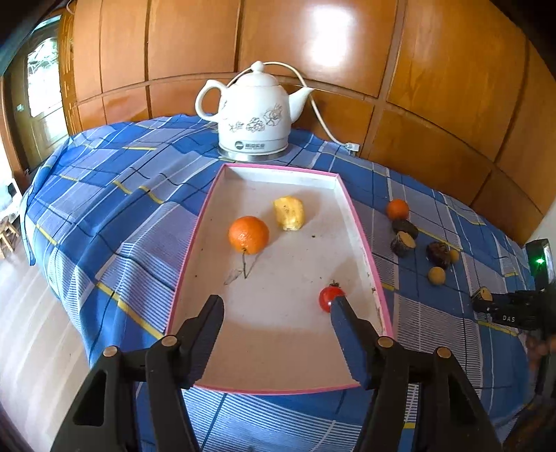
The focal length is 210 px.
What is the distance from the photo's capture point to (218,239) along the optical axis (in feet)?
0.811

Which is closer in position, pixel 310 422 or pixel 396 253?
pixel 310 422

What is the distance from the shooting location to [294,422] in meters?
0.132

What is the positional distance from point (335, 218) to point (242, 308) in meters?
0.181

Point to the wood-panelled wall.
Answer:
(434, 87)

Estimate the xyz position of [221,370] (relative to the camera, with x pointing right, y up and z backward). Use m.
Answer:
(-0.046, -0.108, -0.152)

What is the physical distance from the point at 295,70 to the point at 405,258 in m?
0.458

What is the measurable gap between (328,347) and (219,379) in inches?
3.93

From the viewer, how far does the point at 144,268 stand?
0.641 feet

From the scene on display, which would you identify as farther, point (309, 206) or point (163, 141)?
point (163, 141)

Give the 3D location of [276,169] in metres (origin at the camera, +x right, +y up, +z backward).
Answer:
(0.000, 0.115, -0.327)

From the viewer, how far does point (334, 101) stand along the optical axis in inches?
16.99

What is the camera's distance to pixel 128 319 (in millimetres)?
158

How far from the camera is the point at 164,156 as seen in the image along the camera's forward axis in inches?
14.57

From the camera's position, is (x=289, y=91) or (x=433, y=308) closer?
(x=433, y=308)

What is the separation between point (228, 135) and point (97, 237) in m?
0.292

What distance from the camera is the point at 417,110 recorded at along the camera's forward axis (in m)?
0.358

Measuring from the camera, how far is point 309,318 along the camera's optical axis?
7.61 inches
